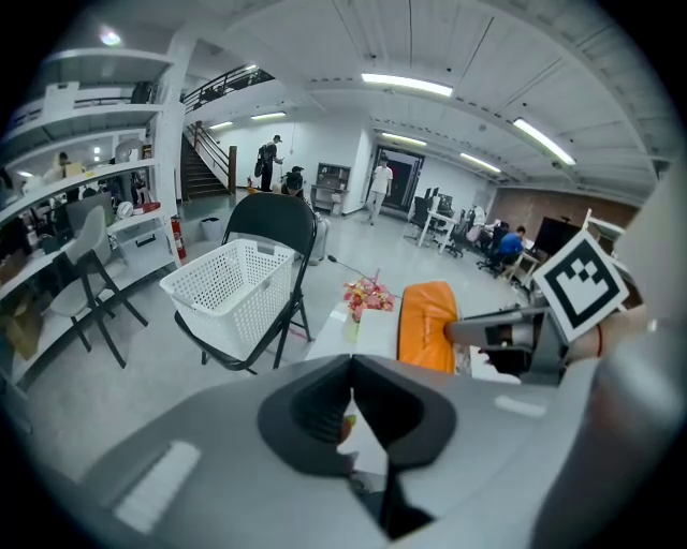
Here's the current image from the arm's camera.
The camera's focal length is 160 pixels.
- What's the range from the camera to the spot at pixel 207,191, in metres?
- The spot at pixel 207,191 sits about 2.893 m away.
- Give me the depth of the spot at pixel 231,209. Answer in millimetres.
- I'd estimate 2683 mm.
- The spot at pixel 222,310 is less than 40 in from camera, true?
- yes
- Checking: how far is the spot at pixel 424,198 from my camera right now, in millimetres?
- 2961 mm.
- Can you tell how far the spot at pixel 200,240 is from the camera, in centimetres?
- About 167.4 cm from the camera.
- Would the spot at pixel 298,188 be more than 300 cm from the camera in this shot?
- no
